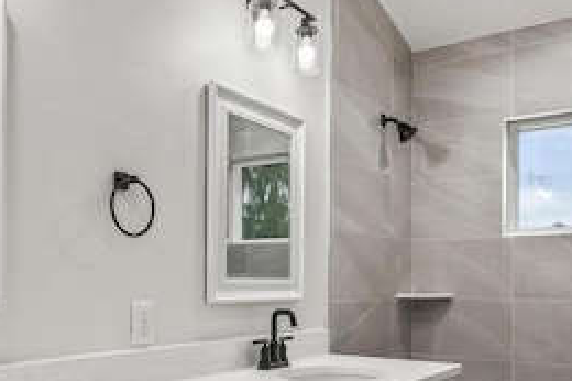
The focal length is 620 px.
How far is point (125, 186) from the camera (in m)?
1.612
